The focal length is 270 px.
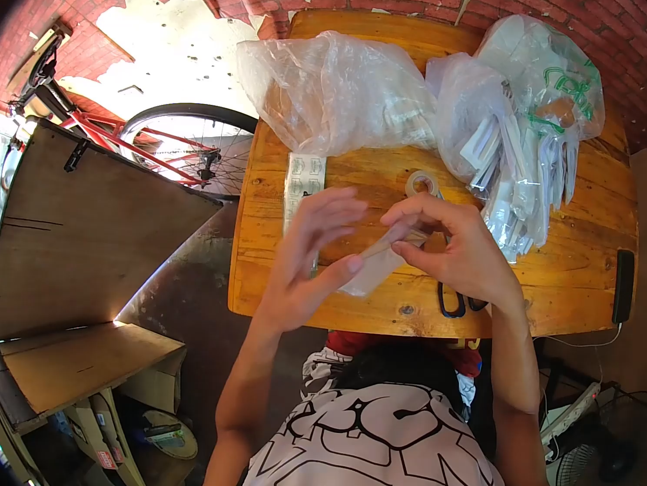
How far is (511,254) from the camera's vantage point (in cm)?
31.3

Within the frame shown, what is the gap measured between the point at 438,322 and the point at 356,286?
5.08 inches

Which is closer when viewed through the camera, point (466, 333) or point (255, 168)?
point (466, 333)

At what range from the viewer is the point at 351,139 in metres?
0.325

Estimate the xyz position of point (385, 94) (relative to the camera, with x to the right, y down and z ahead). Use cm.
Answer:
(8.2, -20.9, 32.8)

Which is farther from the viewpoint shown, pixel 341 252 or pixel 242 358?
pixel 341 252

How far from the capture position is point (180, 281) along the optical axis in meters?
1.140

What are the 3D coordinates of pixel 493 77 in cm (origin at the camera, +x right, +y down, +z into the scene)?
(19.1, -19.6, 22.0)

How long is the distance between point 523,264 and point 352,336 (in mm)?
323

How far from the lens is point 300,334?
1177mm

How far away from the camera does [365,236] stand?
0.361 m

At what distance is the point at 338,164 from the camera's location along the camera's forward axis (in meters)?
0.375

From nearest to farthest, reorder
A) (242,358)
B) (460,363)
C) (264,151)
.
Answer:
(242,358) < (264,151) < (460,363)

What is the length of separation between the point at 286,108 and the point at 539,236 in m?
0.389

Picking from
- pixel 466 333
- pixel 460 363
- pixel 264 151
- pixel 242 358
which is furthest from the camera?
pixel 460 363

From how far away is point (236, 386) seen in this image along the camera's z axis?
29.9 cm

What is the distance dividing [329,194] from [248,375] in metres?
0.234

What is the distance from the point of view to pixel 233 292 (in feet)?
1.237

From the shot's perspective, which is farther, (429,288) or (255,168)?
(255,168)

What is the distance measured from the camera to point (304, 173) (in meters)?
0.367

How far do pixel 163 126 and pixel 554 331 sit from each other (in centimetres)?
198.3

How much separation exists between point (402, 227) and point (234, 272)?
247 mm

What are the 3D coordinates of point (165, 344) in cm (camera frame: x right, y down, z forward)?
(-76.2, 46.8, 104.1)
